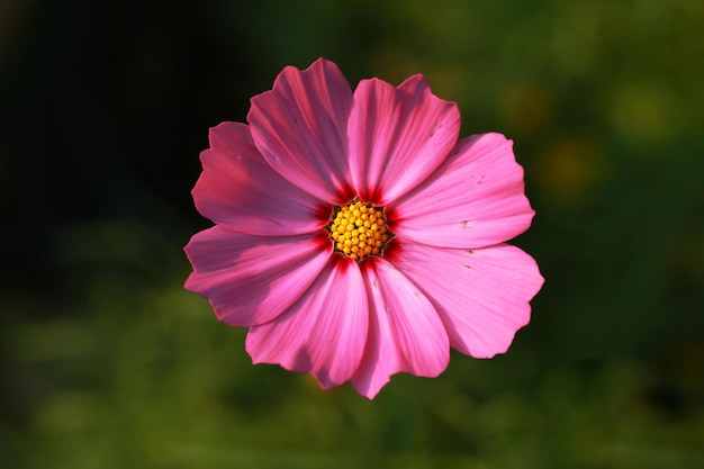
Q: Tell me how wide the pink flower at (361,231) is. Answer in cm.
A: 7.0
Q: How far apart, point to point, are the pink petal at (474,291) and the flower disc florets at (359,230)? Answer in cm.
A: 2.8
Q: Planning a pinch grasp: is the pink petal at (474,291) narrower than the 5 cm finger gap?
A: Yes
Q: Planning a pinch grasp on the flower disc florets at (359,230): how wide is it? Answer in cm.
A: 1.2
